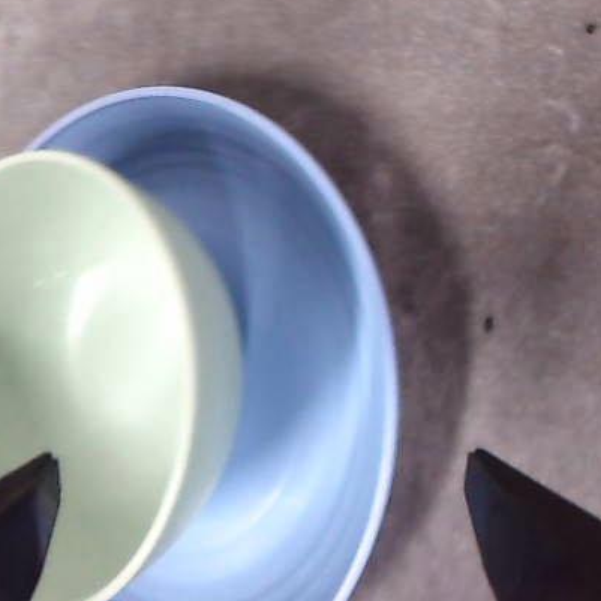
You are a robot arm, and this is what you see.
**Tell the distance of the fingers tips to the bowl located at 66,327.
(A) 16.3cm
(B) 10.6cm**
(A) 16.3cm

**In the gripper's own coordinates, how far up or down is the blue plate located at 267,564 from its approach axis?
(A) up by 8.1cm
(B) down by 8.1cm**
(B) down by 8.1cm

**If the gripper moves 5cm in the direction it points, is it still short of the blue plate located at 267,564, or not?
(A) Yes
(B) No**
(A) Yes

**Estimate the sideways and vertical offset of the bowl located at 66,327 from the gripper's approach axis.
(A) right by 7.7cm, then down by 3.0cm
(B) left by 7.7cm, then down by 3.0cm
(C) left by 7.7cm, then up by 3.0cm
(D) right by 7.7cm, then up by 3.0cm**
(B) left by 7.7cm, then down by 3.0cm

